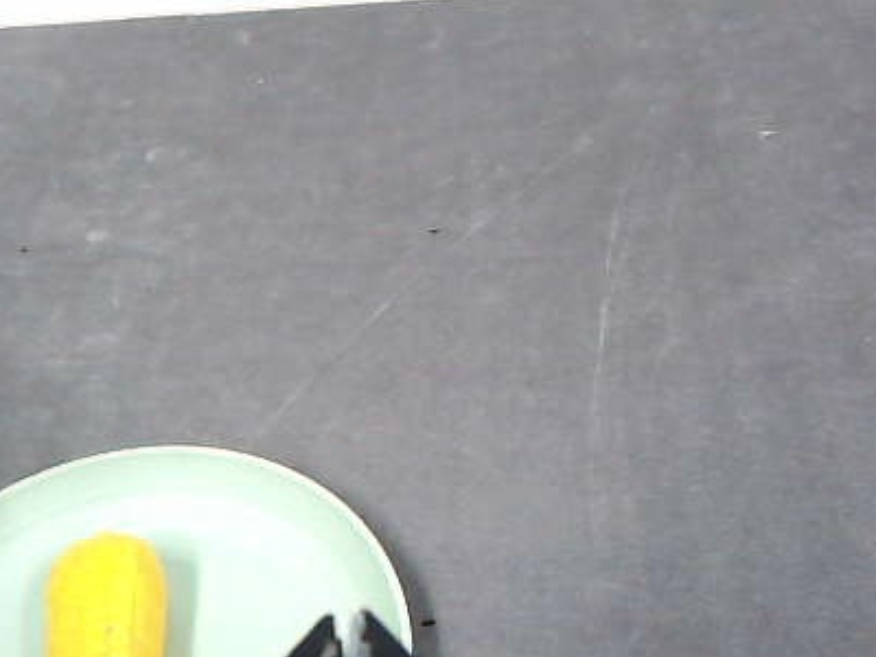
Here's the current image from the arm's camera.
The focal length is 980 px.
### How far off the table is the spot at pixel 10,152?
0.000 m

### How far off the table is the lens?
0.312 m

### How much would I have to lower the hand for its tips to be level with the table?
0.197 m

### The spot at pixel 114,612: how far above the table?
0.041 m

